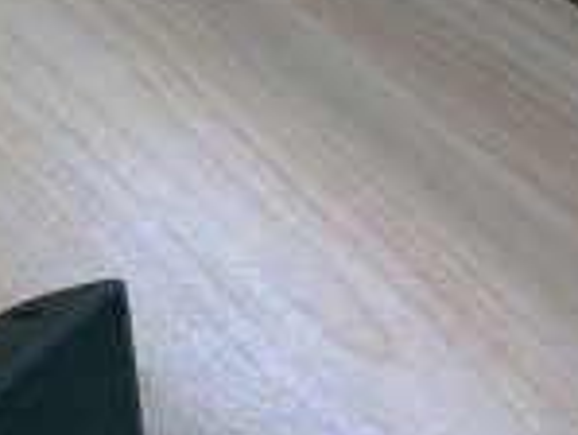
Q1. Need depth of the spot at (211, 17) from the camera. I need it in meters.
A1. 0.163 meters

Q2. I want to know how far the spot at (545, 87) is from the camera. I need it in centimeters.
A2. 16.9 centimeters

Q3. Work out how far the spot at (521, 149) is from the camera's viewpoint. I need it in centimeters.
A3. 15.6 centimeters

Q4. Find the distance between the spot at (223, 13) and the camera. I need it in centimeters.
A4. 16.4 centimeters

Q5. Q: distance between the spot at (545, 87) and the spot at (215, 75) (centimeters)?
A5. 6.7 centimeters

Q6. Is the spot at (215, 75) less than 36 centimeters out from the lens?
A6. yes

